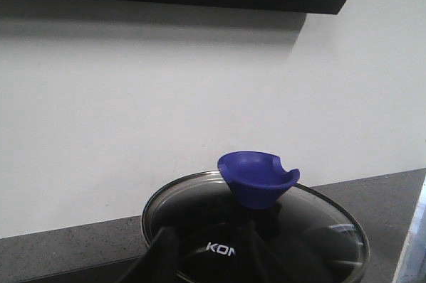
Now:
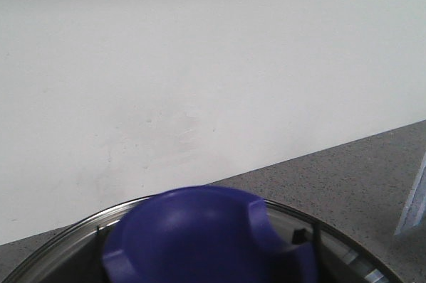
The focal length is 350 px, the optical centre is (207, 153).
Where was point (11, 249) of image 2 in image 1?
[103, 225]
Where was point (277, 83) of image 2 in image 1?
[294, 127]
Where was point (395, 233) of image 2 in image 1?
[379, 242]
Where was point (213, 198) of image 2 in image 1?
[262, 156]
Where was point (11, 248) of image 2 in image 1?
[103, 225]
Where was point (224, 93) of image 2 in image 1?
[256, 131]
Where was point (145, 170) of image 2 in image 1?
hidden
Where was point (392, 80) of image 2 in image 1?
[384, 134]
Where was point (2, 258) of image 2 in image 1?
[97, 230]
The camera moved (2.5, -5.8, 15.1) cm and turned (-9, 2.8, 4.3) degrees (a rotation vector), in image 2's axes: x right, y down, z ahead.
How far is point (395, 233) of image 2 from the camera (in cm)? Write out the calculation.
Same point in image 1: (379, 242)
Lens distortion: small
With the camera's turn undone = (379, 242) rotated by (9, -2.8, -4.3) degrees = (358, 172)
Shift in y = 172 - 233 = -61 px
Pixels from centre = 172 - 153 = 19 px
Depth = (focal length * move down - pixels from centre * move ahead) / shift = (350 * (-5.8) - 19 * 15.1) / (-61) = (-2030 - 286.9) / (-61) = -2316.9 / (-61) = 38.0 cm
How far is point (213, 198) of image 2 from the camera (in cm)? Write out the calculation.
Same point in image 1: (262, 156)
Lens distortion: small
With the camera's turn undone = (262, 156) rotated by (9, -2.8, -4.3) degrees = (243, 97)
Shift in y = 97 - 198 = -101 px
Pixels from centre = 97 - 153 = -56 px
Depth = (focal length * move down - pixels from centre * move ahead) / shift = (350 * (-5.8) - (-56) * 15.1) / (-101) = (-2030 - (-845.6)) / (-101) = -1184.4 / (-101) = 11.7 cm
